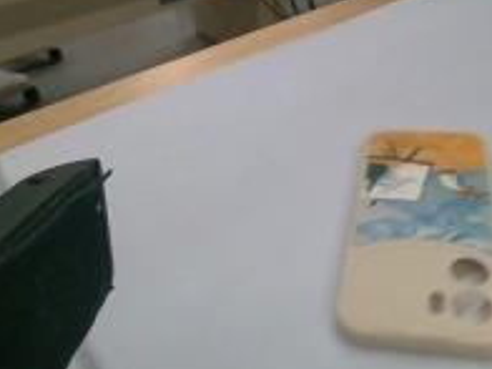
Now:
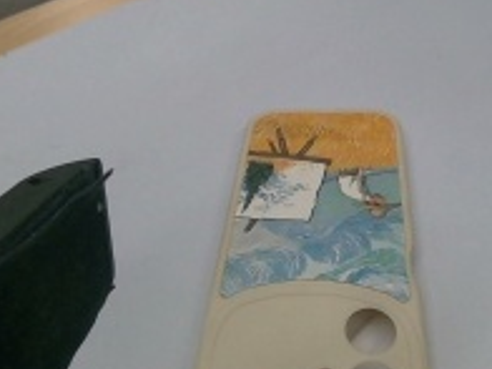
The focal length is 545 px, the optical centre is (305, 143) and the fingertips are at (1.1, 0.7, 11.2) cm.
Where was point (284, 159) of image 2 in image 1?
[396, 161]
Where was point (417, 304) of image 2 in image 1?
out of view
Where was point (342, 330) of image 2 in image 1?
[447, 270]
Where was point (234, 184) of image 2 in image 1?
[357, 177]
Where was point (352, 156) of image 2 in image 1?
[450, 161]
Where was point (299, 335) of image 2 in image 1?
[415, 271]
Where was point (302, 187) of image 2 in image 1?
[412, 179]
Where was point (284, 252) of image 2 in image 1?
[401, 220]
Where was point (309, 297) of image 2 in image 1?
[421, 249]
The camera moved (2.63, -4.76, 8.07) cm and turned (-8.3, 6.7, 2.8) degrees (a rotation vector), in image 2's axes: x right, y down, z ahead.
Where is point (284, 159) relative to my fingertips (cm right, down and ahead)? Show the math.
In image 1: (396, 161)
Lens distortion: small
Corrected for the turn = (396, 161) rotated by (8.3, -6.7, -2.8) degrees = (331, 79)
Shift in y = 79 − 159 = -80 px
Pixels from centre = 79 − 143 = -64 px
Depth = (focal length × move down − pixels from centre × move ahead) ÷ shift = (545 × (-4.76) − (-64) × 8.07) ÷ (-80) = (-2594.2 − (-516.48)) ÷ (-80) = -2077.72 ÷ (-80) = 26.0 cm
Right of the camera = (x − centre x) × depth ÷ focal length = (284 − 305) × 26.0 ÷ 545 = -1.0 cm
Down from the camera = (y − centre y) × depth ÷ focal length = (159 − 143) × 26.0 ÷ 545 = 0.8 cm
Offset = (right, down, depth) − fingertips = (-1.0, 0.8, 26.0) − (1.1, 0.7, 11.2) = (-2.1, 0.1, 14.8) cm
Between the fingers? no
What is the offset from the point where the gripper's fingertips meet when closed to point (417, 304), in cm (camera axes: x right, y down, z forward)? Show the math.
In image 1: out of view, so can't triangulate
Depth by eye ≈ 20.4 cm
Right of the camera = (x − centre x) × depth ÷ focal length = (417 − 305) × 20.4 ÷ 545 = 4.2 cm
Down from the camera = (y − centre y) × depth ÷ focal length = (304 − 143) × 20.4 ÷ 545 = 6.0 cm
Offset = (right, down, depth) − fingertips = (4.2, 6.0, 20.4) − (1.1, 0.7, 11.2) = (3.1, 5.3, 9.2) cm
Between the fingers? no
